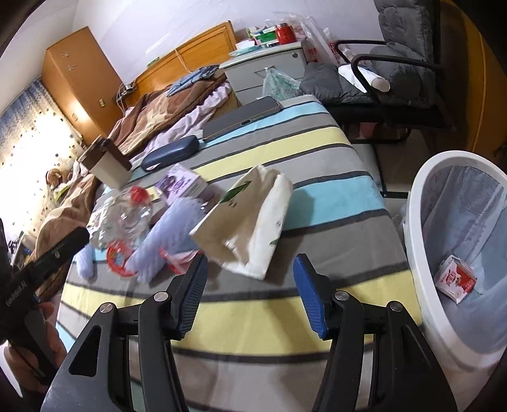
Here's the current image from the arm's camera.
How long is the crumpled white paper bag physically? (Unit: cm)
9.5
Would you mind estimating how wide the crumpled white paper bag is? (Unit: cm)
5.7
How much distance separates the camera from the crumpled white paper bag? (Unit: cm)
16.3
